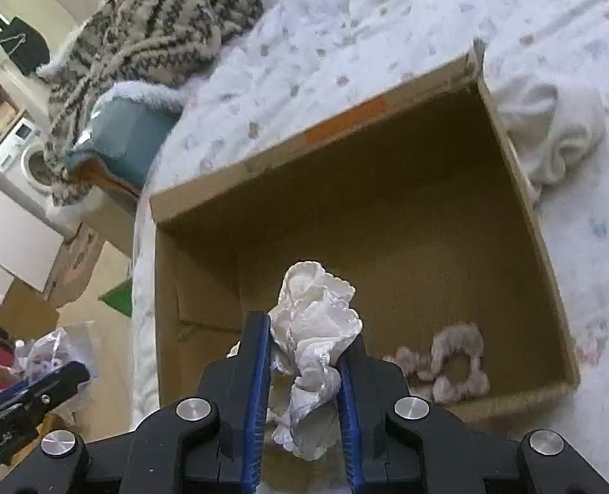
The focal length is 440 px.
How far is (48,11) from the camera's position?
106.50 inches

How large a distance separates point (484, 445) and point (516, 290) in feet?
0.81

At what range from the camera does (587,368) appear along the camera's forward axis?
24.1 centimetres

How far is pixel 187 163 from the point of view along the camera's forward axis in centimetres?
64.8

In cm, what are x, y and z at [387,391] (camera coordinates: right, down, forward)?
(1.7, 3.0, 8.7)

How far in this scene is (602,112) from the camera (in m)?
0.29

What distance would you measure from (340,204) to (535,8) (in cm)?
40.6

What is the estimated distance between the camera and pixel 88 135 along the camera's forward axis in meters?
0.64

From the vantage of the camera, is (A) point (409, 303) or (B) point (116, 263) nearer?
(A) point (409, 303)

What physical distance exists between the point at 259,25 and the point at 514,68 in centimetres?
68.8

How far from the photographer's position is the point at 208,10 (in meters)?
0.91

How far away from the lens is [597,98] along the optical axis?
0.29 metres

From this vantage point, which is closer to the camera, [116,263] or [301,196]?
[301,196]

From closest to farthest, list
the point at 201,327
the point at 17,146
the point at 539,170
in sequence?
the point at 539,170 < the point at 201,327 < the point at 17,146

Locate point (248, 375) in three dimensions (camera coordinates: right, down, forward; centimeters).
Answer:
(-1.2, 2.7, 9.0)

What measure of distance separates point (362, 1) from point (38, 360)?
878mm

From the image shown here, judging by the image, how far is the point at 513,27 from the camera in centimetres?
46.9
